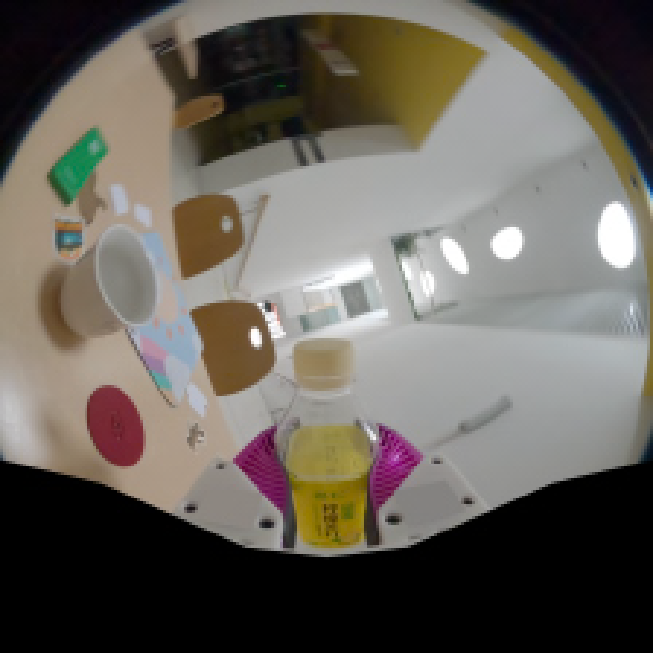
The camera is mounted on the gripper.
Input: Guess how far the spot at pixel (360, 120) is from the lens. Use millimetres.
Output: about 3644 mm
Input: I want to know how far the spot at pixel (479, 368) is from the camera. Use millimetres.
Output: about 2759 mm
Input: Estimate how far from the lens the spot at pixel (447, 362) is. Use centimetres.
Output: about 333 cm
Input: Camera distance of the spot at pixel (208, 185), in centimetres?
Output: about 284 cm
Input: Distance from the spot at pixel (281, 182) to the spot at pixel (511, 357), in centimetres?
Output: about 380 cm
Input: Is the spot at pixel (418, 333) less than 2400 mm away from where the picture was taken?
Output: no
